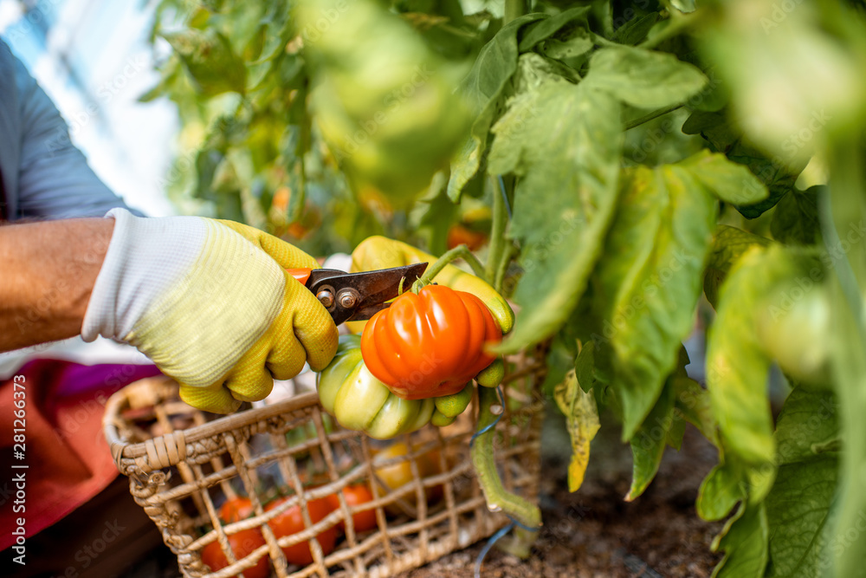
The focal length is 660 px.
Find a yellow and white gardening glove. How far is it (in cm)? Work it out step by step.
Pixel: (210, 306)
Edges: (102, 264), (332, 356)
Size in the image = √((332 − 102)² + (356 − 264)²) = 248 px
Real size ≈ 16.5 cm
Depth = focal length × real size ÷ size in the image = 660 × 16.5 ÷ 248 = 43.9 cm
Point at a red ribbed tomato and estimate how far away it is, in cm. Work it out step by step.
Pixel: (429, 342)
Edges: (365, 361), (494, 321)
Size in the image = √((494 − 365)² + (361 − 321)²) = 135 px
Real size ≈ 8.6 cm
Depth = focal length × real size ÷ size in the image = 660 × 8.6 ÷ 135 = 42.0 cm
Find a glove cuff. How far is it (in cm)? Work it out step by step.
Pixel: (138, 269)
Edges: (85, 340), (180, 217)
Size in the image = √((180 − 85)² + (340 − 217)²) = 155 px
Real size ≈ 10.1 cm
Depth = focal length × real size ÷ size in the image = 660 × 10.1 ÷ 155 = 43.0 cm
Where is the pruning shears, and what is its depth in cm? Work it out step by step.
Pixel: (358, 289)
Edges: (288, 273), (425, 269)
Size in the image = √((425 − 288)² + (273 − 269)²) = 137 px
Real size ≈ 10.3 cm
Depth = focal length × real size ÷ size in the image = 660 × 10.3 ÷ 137 = 49.6 cm
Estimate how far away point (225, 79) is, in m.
0.62
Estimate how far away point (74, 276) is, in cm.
42.3
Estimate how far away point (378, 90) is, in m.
0.42
